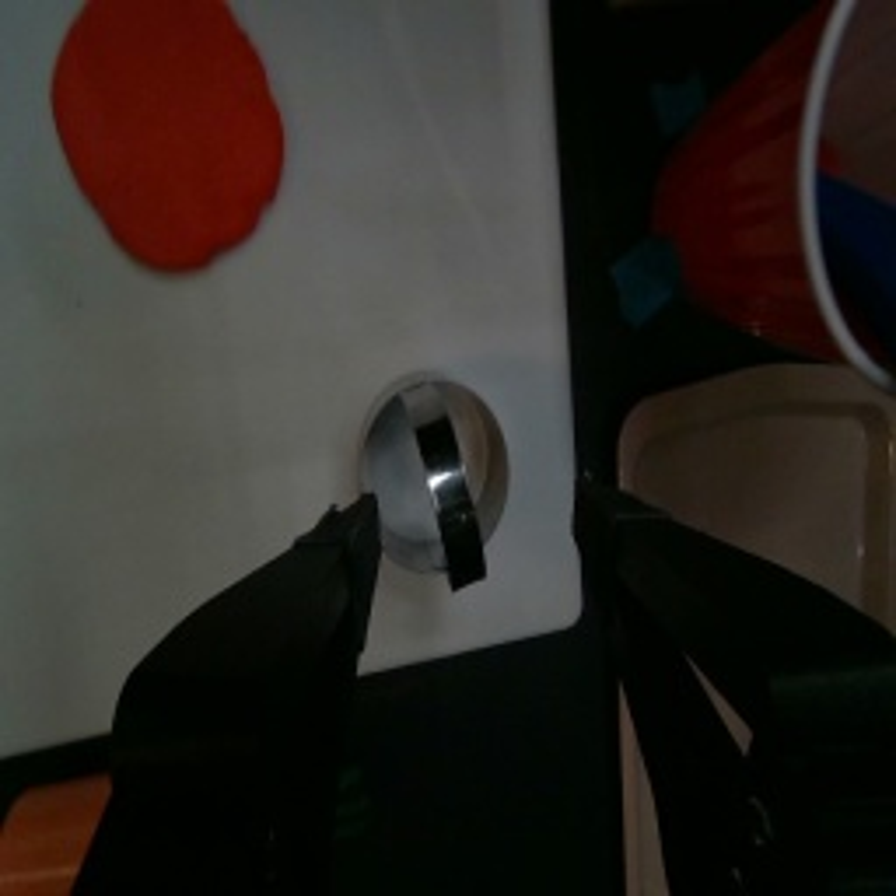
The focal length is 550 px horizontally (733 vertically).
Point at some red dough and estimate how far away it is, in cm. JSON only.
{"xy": [166, 113], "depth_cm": 20.2}
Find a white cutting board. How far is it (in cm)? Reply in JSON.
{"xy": [162, 439], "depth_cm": 21.3}
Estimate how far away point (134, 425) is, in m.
0.21
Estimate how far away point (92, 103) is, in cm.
19.8
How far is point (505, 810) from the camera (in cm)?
24.8
